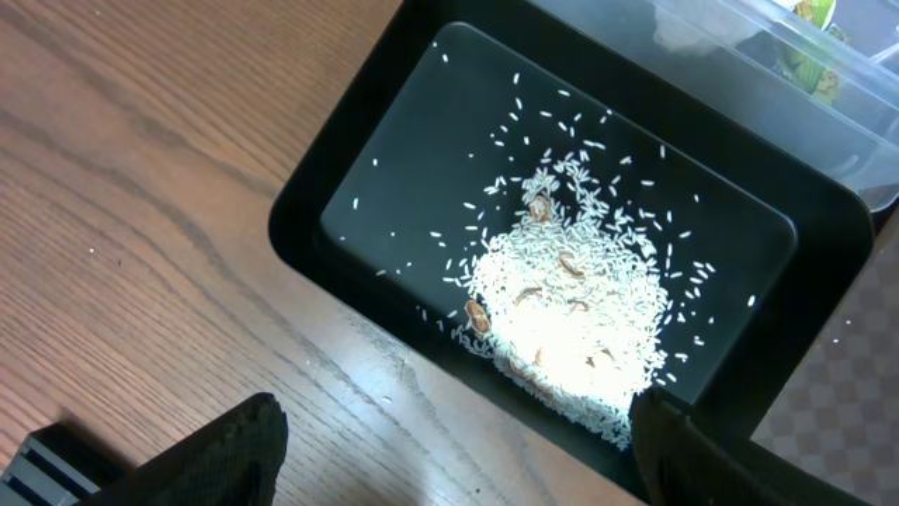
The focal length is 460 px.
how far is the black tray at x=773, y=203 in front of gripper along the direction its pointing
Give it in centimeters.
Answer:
Looks like 17.7 centimeters.
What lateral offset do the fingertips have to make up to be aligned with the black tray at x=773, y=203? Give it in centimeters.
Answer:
18.5 centimeters to the right, more or less.
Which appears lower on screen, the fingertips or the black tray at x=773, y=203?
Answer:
The fingertips are lower in the image.
